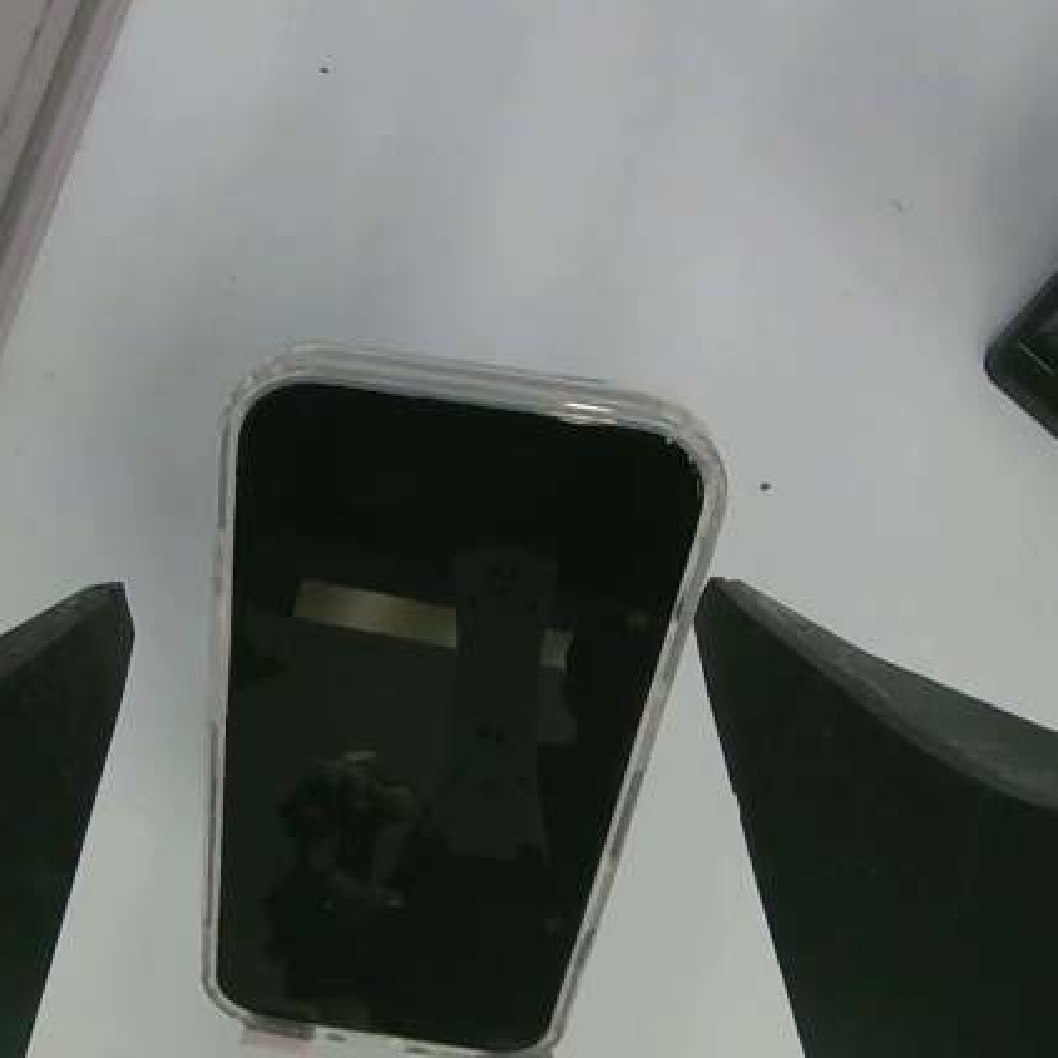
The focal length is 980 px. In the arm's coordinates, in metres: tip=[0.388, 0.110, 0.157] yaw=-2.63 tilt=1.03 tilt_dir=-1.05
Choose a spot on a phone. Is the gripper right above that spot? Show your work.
Phone: at (462, 708)
Going straight down, the gripper lands at: (414, 581)
Error right in the image: about 0.007 m
Error up in the image: about -0.021 m
Image right, in the arm's axes = (cos(yaw), sin(yaw)) = (cos(-2.63), sin(-2.63)) = (-0.872, -0.490)
Image up, in the arm's axes = (-sin(yaw), cos(yaw)) = (0.490, -0.872)
Move = error right * image right + error up * image up = 0.007 * (-0.872, -0.490) + (-0.021) * (0.490, -0.872) = (-0.016, 0.015) m
Target = tip + move = (0.388, 0.110) + (-0.016, 0.015) = (0.372, 0.125) m
Distance to move = sqrt((-0.016)^2 + 0.015^2) = 0.022 m
Lined up (within 0.02 m)? 0.022 >= 0.02, so no
